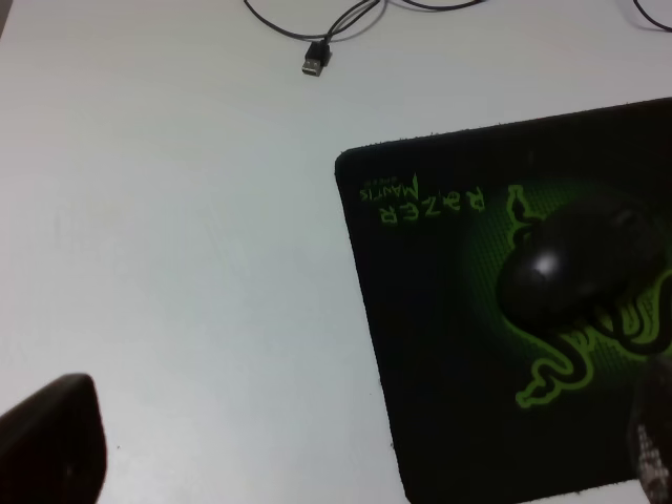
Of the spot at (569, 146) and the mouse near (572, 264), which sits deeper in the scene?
The spot at (569, 146) is more distant.

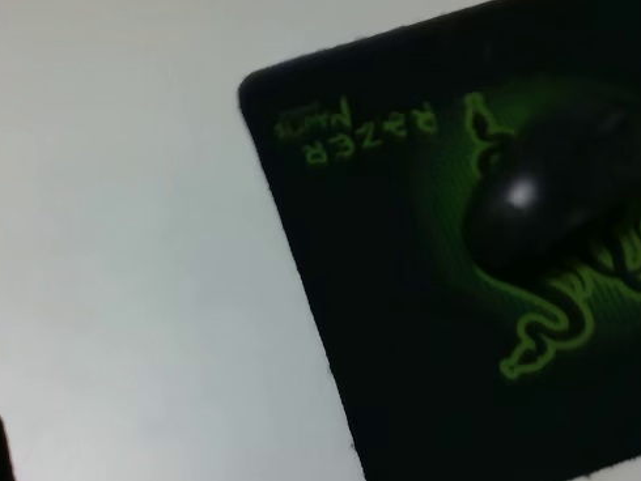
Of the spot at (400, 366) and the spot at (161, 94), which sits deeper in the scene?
The spot at (161, 94) is more distant.

